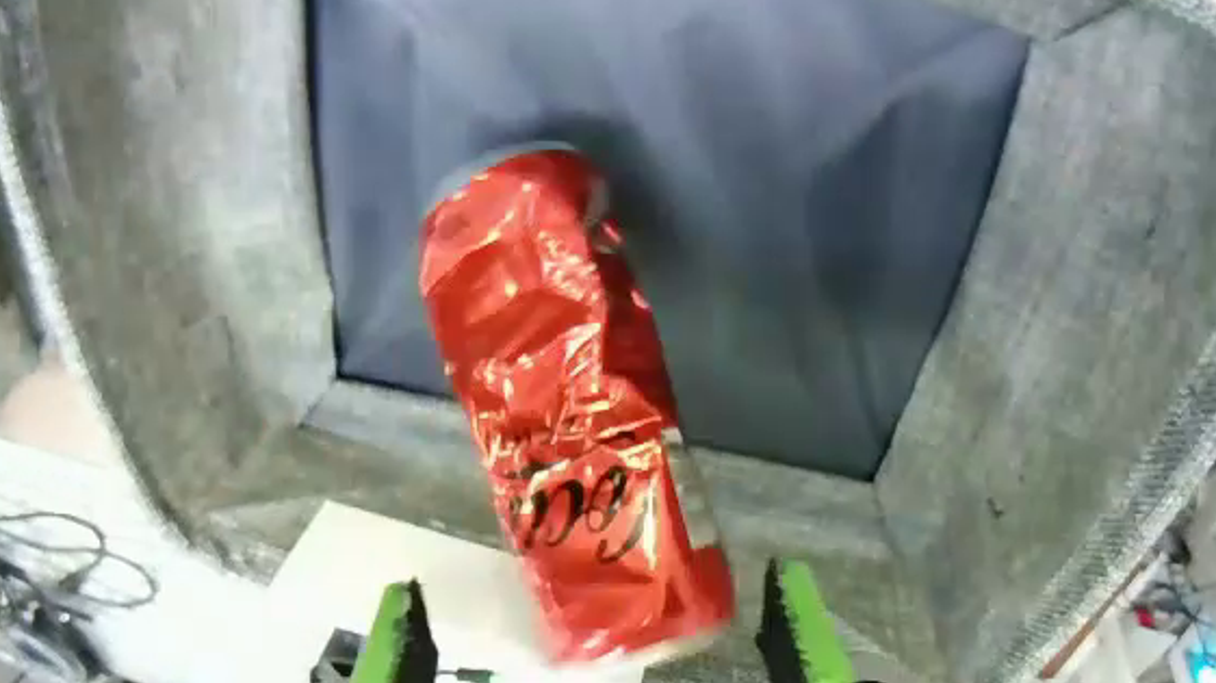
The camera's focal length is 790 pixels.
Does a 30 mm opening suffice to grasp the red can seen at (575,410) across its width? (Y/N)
N
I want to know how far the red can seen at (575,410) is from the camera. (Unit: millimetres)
200
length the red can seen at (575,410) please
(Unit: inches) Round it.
5
